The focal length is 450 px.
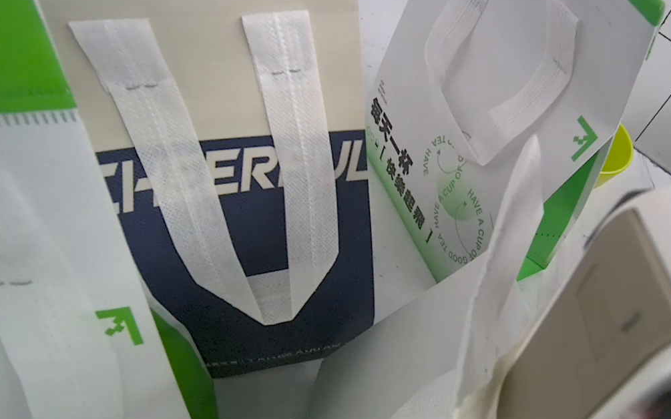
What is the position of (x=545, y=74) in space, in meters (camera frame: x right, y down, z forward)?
(0.129, -0.077, 0.265)

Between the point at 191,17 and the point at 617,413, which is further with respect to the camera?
the point at 191,17

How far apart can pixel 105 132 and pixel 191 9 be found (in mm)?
62

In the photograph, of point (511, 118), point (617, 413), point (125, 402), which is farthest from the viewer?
point (511, 118)

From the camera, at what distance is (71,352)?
16.3 centimetres

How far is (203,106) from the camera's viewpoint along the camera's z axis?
0.701 feet

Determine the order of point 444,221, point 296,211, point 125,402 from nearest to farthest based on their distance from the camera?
1. point 125,402
2. point 296,211
3. point 444,221

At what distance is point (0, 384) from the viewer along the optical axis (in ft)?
0.528

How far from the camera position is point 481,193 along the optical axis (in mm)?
316

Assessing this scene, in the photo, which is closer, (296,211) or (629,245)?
(629,245)

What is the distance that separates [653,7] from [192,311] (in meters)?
0.256

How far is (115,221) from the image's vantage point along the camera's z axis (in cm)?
15.4

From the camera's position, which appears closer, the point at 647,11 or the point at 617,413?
the point at 617,413

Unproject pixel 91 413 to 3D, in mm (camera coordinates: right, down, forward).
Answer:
(-82, 67, 170)

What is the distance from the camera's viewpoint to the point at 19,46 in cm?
13.1

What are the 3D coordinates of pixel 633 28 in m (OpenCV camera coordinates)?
(0.138, -0.079, 0.196)

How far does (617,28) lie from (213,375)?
0.312m

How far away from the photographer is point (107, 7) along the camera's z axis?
185 mm

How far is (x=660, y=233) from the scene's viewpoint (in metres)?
0.060

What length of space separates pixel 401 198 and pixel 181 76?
236 millimetres

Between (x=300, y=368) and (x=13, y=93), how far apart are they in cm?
24.7

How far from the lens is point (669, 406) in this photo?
2.07 inches
